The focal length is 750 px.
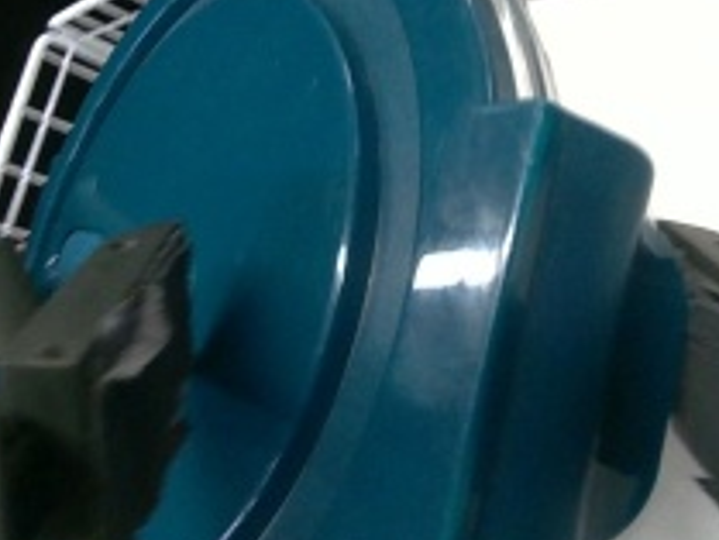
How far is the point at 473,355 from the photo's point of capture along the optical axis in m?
0.068

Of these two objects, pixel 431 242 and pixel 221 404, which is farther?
pixel 221 404

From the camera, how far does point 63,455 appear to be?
74 millimetres

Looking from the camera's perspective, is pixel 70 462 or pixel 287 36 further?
pixel 287 36

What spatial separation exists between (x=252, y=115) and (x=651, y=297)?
2.87 inches

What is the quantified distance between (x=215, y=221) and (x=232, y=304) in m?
0.026

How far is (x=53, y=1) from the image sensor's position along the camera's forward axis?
1110 millimetres

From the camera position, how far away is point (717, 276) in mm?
84

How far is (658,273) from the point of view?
0.087m

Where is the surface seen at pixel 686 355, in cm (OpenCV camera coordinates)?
(3.7, 1.0, 8.5)

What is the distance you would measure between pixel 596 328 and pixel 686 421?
0.022m

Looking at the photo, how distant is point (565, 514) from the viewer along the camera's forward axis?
72 mm

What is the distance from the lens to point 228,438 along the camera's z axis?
0.091 m

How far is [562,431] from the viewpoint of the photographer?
7.1 centimetres

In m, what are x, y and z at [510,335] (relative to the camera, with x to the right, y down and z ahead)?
(0.014, 0.006, 0.068)

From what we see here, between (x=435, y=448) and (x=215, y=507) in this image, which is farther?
(x=215, y=507)

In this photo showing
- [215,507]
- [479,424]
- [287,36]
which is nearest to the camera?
[479,424]

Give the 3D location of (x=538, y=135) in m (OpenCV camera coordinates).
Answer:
(0.017, -0.013, 0.069)

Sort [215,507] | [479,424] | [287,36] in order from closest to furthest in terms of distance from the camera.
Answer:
[479,424], [215,507], [287,36]

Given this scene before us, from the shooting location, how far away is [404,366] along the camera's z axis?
0.075m
